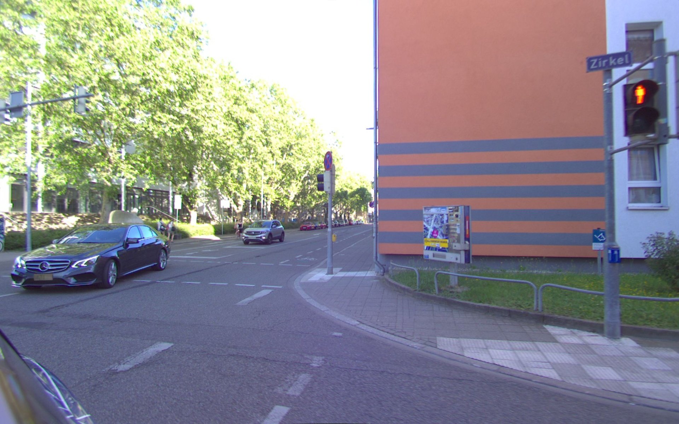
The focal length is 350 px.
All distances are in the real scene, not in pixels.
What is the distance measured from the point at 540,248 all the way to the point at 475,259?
326 centimetres

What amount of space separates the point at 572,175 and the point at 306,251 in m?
13.8

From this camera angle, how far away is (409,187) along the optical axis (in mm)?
9063

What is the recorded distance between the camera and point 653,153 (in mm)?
8606

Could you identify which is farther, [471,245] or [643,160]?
[643,160]

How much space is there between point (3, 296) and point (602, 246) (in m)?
12.7

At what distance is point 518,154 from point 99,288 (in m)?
10.4

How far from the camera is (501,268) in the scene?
8.80m

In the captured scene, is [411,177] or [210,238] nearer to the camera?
[411,177]

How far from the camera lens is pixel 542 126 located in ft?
28.0

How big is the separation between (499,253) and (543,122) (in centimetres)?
325

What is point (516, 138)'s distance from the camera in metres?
8.65

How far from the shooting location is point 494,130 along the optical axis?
28.6 ft

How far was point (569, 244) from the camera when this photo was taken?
27.4 ft

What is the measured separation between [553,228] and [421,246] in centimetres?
313

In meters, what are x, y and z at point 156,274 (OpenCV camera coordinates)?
(-5.24, 1.84, 10.42)

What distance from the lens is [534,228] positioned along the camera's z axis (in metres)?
8.51

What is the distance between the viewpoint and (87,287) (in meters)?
8.35

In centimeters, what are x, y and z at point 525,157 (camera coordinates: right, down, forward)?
(465, -127, 858)

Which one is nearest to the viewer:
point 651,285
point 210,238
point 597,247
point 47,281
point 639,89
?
point 639,89

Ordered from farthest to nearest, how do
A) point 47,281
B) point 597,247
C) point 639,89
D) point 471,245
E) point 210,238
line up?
1. point 210,238
2. point 597,247
3. point 47,281
4. point 471,245
5. point 639,89

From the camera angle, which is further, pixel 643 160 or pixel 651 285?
pixel 643 160

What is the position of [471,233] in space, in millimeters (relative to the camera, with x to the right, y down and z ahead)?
(2412, 394, 6193)
